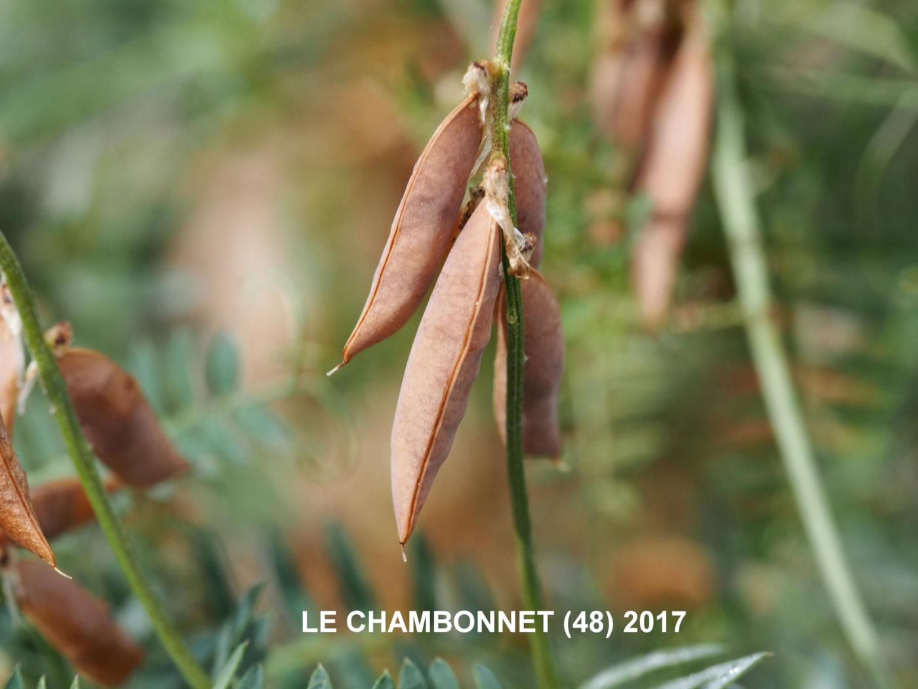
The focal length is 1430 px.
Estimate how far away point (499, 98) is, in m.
0.097
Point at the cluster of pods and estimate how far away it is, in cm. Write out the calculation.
Location: (463, 291)
Opposite edges: (405, 540), (486, 62)
Span in the image = sqrt((486 - 405)^2 + (540 - 62)^2) = 485 px
True span: about 3.4 cm
Depth = focal length * true span / span in the image = 1430 * 3.4 / 485 = 10.0 cm
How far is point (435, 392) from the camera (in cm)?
10.0
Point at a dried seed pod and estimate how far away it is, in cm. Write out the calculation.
Location: (444, 364)
Opposite edges: (400, 540), (486, 207)
Span in the image = sqrt((486 - 400)^2 + (540 - 207)^2) = 344 px
True span: about 2.4 cm
Depth = focal length * true span / span in the image = 1430 * 2.4 / 344 = 10.0 cm
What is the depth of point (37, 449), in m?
0.146
